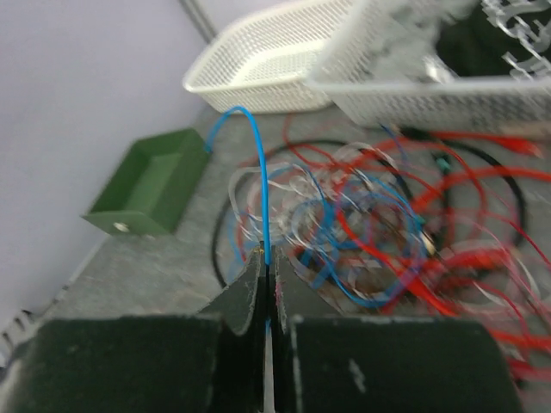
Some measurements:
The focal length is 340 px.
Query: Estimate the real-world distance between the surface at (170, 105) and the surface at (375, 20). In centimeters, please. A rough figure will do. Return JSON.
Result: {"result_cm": 49}
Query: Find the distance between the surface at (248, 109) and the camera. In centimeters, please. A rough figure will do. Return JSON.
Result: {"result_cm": 63}
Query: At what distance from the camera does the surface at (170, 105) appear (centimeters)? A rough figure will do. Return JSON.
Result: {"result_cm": 79}
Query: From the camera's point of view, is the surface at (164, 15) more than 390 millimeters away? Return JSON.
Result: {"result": true}
